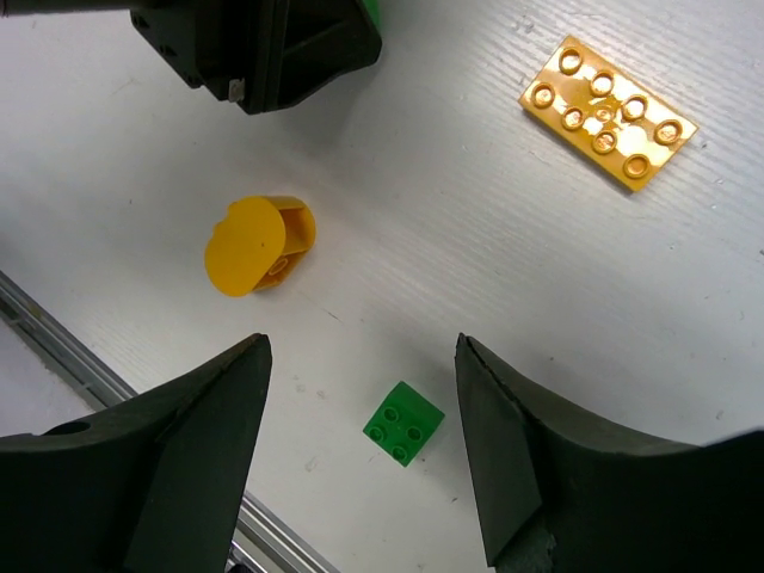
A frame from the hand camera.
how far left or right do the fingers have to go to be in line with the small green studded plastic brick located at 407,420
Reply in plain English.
About 2.0 cm right, I think.
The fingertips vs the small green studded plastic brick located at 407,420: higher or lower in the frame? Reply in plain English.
The fingertips are higher in the frame.
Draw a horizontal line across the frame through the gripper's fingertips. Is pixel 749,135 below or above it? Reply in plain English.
Pixel 749,135 appears above the gripper's fingertips in the frame.
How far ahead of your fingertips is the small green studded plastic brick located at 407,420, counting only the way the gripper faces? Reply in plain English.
Around 2.4 cm forward.
